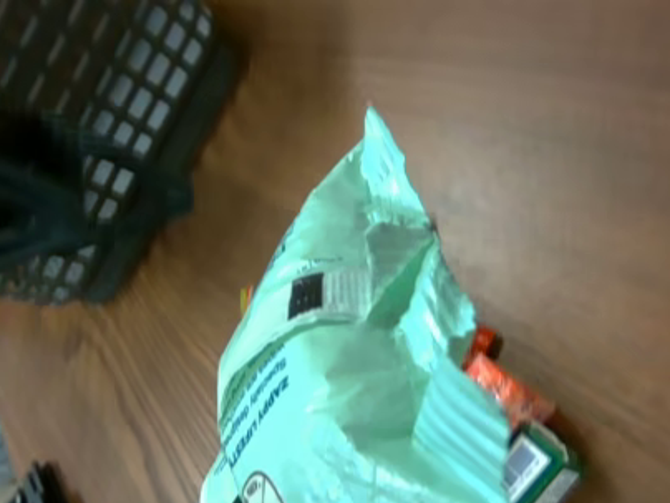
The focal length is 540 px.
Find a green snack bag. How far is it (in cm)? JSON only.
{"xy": [365, 430], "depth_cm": 6.7}
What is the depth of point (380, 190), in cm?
9.4
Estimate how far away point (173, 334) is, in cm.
49.4
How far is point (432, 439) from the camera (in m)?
0.07
